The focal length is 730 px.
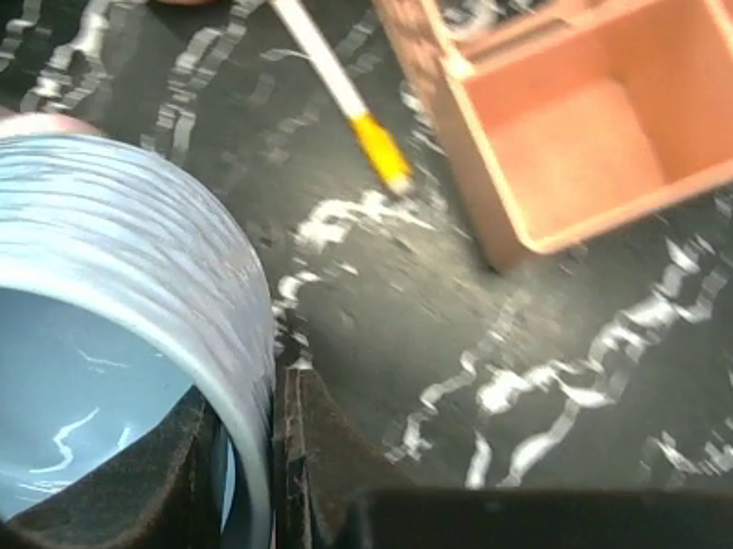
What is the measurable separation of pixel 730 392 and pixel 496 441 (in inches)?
3.86

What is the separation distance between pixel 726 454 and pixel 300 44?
10.12 inches

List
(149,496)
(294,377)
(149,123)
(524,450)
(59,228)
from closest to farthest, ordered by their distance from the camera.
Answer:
(149,496)
(59,228)
(294,377)
(524,450)
(149,123)

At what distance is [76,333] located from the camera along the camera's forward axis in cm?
17.2

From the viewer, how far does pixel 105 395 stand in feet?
0.585

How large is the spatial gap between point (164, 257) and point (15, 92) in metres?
0.277

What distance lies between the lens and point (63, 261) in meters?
0.102

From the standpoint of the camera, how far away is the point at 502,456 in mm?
317

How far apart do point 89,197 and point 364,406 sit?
0.216 metres

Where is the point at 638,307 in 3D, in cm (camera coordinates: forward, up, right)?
(31.9, -1.4, 11.5)

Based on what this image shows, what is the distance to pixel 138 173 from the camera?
143 mm

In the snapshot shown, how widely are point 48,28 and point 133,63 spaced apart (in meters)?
0.049

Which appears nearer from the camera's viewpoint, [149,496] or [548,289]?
[149,496]

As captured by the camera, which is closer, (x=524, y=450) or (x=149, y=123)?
(x=524, y=450)

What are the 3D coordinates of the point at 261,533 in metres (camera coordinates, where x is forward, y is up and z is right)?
(0.118, -0.043, -0.018)

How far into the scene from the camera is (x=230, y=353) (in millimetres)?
116

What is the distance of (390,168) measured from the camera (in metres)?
0.317

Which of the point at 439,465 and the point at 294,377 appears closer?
the point at 294,377

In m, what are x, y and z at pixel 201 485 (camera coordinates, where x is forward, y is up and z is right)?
(0.088, -0.026, -0.021)

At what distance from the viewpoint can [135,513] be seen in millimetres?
72

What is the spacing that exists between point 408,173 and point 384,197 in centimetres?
1.5

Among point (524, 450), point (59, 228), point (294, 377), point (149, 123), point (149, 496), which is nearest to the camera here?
point (149, 496)

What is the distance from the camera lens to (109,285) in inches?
4.02
